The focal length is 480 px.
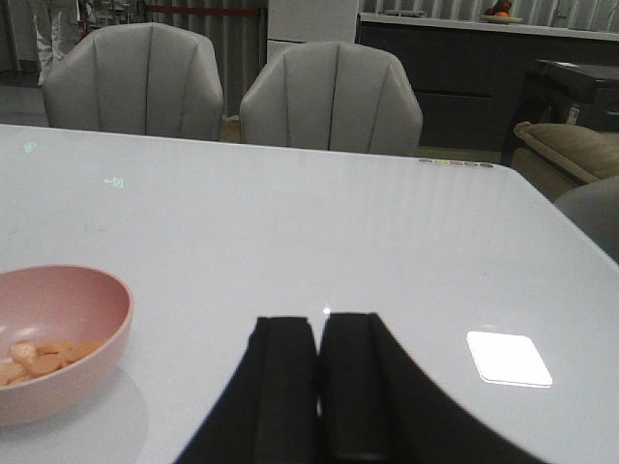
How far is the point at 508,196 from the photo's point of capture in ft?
2.449

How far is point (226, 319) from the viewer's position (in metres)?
0.418

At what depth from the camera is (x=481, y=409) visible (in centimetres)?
34.5

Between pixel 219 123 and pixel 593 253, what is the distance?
0.947 m

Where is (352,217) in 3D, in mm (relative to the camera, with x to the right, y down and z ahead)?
(62, -4, 635)

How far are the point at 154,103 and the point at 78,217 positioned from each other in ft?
2.816

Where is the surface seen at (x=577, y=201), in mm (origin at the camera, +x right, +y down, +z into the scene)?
(388, -27, 687)

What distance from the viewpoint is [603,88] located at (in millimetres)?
1532

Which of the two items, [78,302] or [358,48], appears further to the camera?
[358,48]

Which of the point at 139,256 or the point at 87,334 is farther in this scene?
the point at 139,256

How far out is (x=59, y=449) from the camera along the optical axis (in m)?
0.290

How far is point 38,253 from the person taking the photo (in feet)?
1.639

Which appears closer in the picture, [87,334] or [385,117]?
[87,334]

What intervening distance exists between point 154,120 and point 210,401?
1.181 m

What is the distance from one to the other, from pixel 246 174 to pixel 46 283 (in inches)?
16.54

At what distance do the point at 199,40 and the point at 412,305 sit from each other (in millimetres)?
1121

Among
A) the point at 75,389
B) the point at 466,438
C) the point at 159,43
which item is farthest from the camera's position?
the point at 159,43

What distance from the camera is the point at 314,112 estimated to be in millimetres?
1303

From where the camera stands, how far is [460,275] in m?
0.517

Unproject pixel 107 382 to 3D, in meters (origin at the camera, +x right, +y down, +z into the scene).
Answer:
(-0.142, 0.115, 0.342)

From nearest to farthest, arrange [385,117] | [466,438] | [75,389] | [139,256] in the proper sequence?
[466,438], [75,389], [139,256], [385,117]

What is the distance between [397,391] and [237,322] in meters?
0.348

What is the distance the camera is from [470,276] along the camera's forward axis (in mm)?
516
